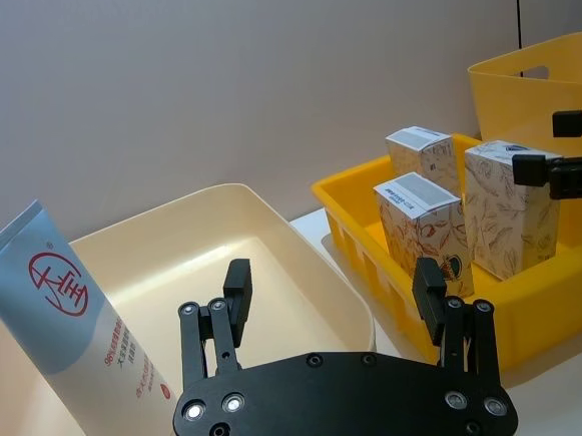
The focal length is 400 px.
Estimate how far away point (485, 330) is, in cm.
14.7
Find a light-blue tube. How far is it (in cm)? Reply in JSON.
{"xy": [69, 316], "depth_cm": 19.4}
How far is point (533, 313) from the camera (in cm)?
22.9
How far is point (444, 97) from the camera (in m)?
0.545
